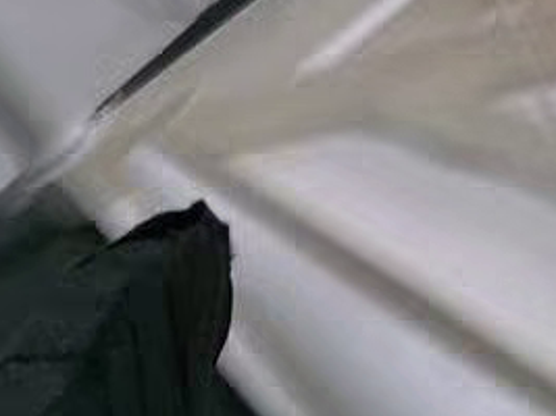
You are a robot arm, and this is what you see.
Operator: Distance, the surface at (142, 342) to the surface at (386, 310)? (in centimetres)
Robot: 16.7 cm
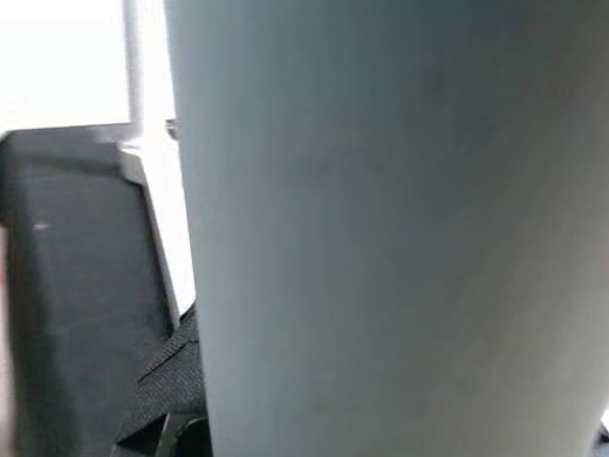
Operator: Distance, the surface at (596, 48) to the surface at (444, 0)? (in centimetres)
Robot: 1.3 cm
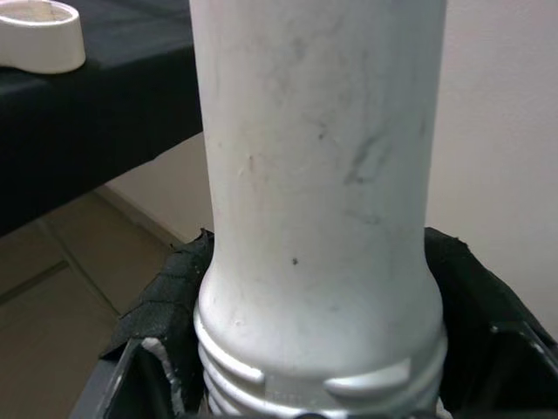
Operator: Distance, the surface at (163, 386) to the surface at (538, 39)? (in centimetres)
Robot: 47.6 cm
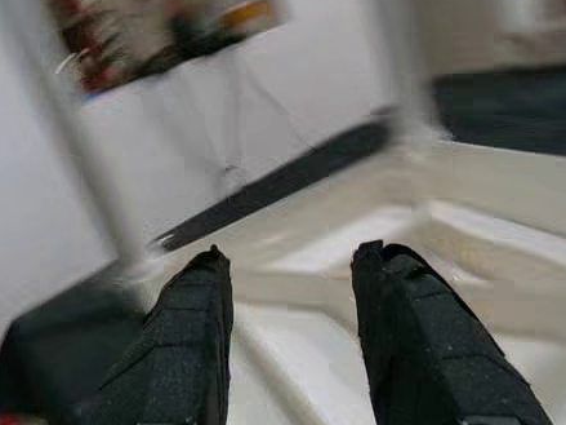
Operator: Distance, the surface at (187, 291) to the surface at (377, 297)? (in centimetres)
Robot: 3.2 cm
